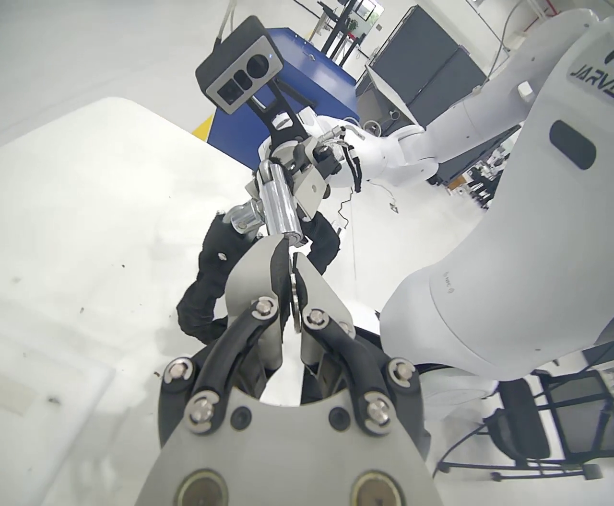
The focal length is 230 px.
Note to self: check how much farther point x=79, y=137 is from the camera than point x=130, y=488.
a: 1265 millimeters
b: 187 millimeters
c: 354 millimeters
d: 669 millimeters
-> b
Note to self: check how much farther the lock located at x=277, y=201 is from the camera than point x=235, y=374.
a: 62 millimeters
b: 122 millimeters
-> a
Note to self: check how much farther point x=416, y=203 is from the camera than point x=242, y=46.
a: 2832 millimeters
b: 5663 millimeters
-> a
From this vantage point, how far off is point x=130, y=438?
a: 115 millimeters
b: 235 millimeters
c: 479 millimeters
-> b
